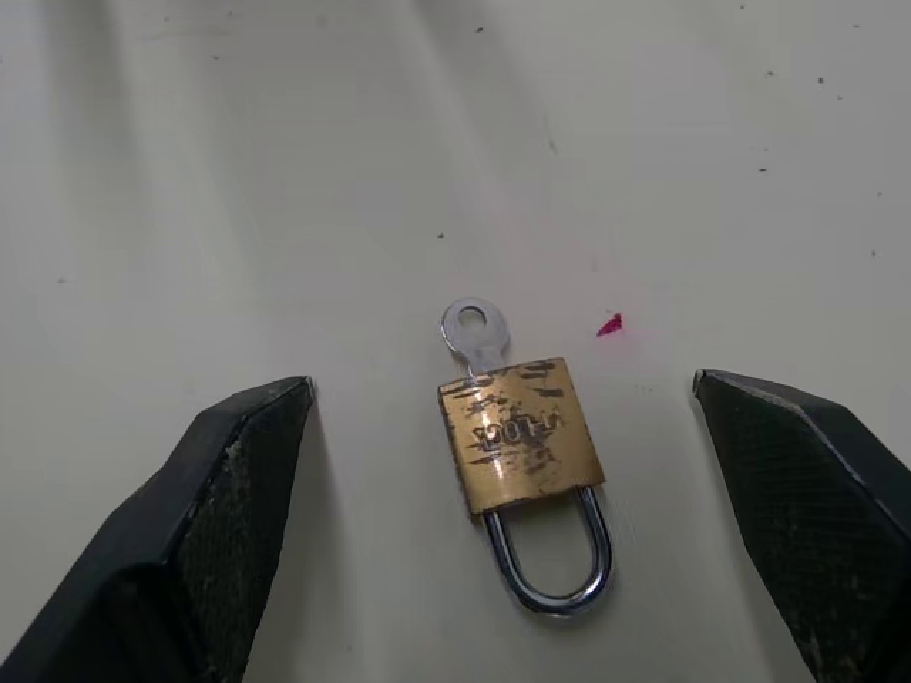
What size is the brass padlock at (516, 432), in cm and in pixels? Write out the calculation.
Actual size ≈ 5.8 cm
Opposite edges: (473, 298), (575, 612)
Size in pixels = √((575 − 473)² + (612 − 298)²) = 330 px
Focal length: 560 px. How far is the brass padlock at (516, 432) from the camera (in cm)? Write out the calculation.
Distance = focal length × actual size / size in pixels = 560 × 5.8 / 330 = 9.8 cm
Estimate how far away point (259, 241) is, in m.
0.12
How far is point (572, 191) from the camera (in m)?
0.13
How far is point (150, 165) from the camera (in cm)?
12.6
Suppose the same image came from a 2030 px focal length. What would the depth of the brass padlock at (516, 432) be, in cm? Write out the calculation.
Distance = focal length × actual size / size in pixels = 2030 × 5.8 / 330 = 35.7 cm
